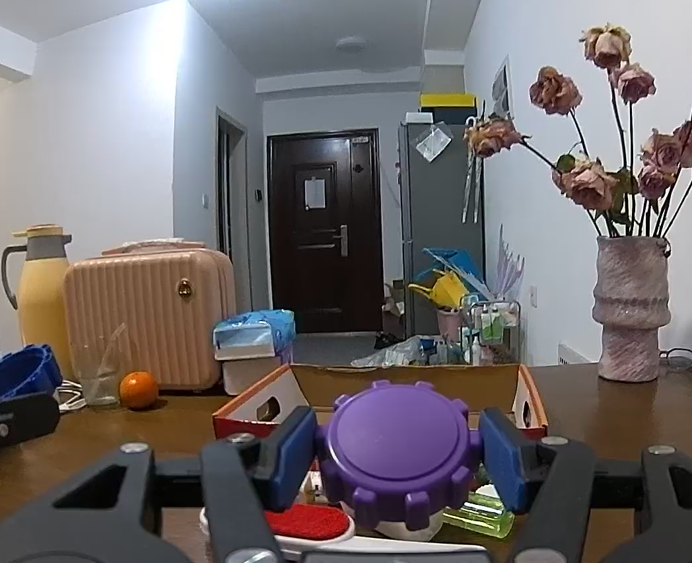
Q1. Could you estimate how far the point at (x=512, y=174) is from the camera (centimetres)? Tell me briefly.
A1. The distance between the lens and the point at (x=512, y=174) is 232.2 cm.

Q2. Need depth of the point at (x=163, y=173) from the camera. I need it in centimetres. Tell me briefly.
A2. In camera coordinates, the point at (x=163, y=173) has a depth of 289.1 cm.

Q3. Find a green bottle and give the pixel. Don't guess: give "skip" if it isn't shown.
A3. (x=480, y=513)

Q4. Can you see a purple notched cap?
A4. Yes

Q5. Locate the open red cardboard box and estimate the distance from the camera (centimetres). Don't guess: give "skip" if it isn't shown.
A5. (x=259, y=407), 56.8 cm

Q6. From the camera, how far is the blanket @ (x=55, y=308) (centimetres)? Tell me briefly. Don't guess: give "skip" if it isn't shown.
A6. skip

